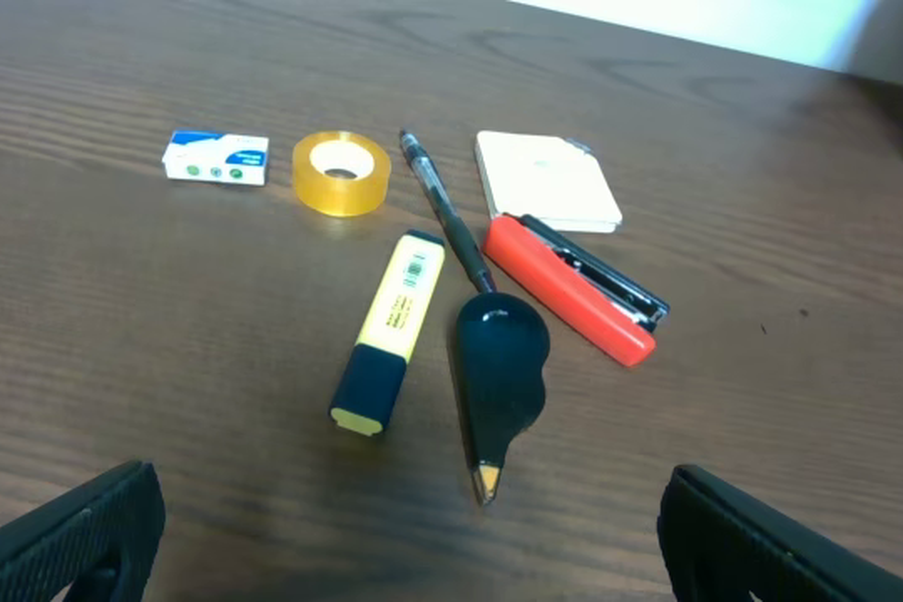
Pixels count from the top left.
To wedge a folded napkin into the gap between the red stapler and the white eraser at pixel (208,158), which side of the white eraser should it go against, from the camera's view: right or left?
right
Suppose the white eraser slid a tiny bit left within the picture. Would its on-screen distance from the red stapler grow?
yes
